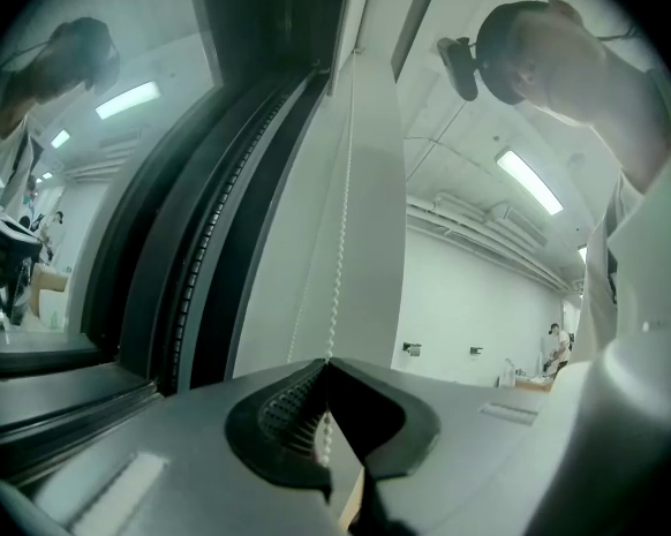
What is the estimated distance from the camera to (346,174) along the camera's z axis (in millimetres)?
310

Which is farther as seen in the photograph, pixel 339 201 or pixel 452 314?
pixel 452 314

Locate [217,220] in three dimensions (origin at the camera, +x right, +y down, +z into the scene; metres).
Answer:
(-0.136, -0.056, 0.175)

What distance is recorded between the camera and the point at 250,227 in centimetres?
22.1

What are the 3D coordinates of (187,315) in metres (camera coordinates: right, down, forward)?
(-0.157, 0.049, 0.146)

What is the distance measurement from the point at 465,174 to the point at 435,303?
5.210 feet

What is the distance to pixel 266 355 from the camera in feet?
0.702

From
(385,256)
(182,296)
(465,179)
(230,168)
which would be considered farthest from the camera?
(465,179)

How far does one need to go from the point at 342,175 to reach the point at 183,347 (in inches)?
14.15

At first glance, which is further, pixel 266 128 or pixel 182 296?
pixel 266 128

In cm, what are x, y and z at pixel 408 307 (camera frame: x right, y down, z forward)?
(89.8, 47.4, 201.4)

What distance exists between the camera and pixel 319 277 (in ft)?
0.834

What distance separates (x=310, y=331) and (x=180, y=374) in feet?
0.560

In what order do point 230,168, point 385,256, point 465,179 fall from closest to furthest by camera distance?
1. point 230,168
2. point 385,256
3. point 465,179

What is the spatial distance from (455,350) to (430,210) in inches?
72.82

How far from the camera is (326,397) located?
0.093 m

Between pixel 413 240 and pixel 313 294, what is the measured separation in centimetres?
230.8

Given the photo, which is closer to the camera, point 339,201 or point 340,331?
point 340,331

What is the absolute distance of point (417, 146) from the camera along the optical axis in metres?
1.471

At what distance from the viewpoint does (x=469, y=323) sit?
6.779 feet

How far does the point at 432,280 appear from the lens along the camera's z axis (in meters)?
2.143

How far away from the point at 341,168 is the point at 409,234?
219.4cm

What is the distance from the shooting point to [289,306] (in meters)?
0.237
